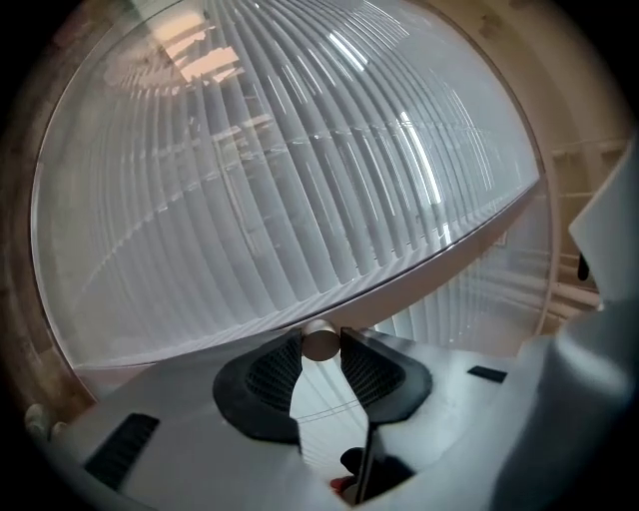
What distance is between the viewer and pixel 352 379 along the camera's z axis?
7.1cm
